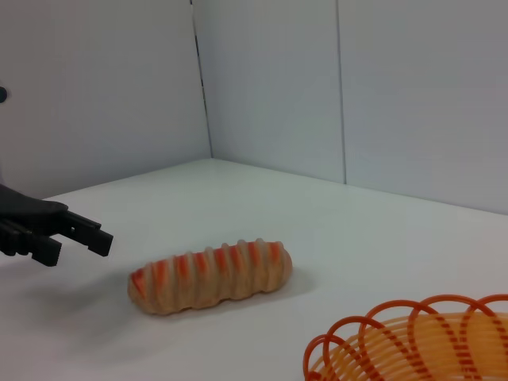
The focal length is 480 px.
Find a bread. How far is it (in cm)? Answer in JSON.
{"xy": [211, 275], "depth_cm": 41.6}
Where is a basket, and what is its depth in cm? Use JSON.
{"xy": [444, 340], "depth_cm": 29.0}
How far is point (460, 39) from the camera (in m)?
0.529
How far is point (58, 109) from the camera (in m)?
0.865
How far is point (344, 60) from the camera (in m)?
0.669
